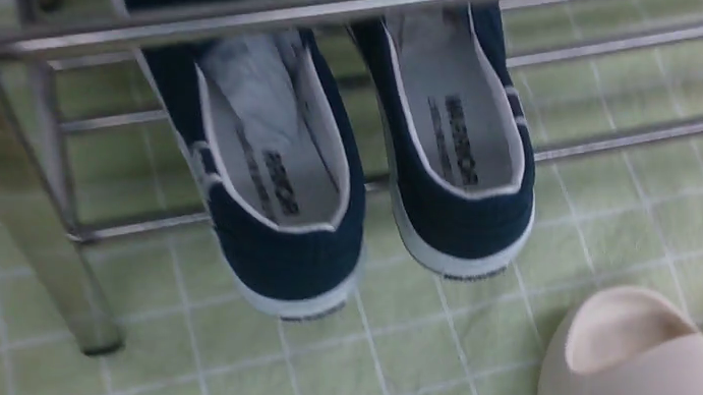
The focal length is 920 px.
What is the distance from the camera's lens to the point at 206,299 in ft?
1.711

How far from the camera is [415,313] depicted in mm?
528

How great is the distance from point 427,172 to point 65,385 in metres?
0.239

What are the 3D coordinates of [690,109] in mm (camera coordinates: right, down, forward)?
(223, -58, 602)

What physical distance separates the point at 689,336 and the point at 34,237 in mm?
327

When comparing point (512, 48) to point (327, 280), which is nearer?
point (327, 280)

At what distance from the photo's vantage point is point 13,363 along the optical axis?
498 millimetres

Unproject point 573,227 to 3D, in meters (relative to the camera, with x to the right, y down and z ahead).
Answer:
(0.136, 0.018, 0.558)

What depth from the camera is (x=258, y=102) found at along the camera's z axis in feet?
1.413

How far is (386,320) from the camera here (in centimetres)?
52.4

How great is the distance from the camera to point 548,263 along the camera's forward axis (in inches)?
21.51

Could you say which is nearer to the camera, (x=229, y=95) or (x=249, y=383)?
(x=229, y=95)

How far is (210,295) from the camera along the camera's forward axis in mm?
523

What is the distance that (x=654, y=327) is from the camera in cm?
50.5

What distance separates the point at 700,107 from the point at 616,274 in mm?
140

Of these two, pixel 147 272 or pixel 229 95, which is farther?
pixel 147 272

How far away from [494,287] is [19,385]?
269 mm

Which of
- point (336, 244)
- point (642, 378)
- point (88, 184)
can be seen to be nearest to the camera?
point (336, 244)

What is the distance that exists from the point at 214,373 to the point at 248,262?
0.128 meters

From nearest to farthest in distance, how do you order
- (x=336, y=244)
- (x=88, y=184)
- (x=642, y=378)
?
(x=336, y=244)
(x=642, y=378)
(x=88, y=184)

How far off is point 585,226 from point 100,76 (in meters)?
0.311

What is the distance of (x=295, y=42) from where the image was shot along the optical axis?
429 mm

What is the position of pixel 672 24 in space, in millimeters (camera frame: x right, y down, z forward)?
(219, -117, 627)
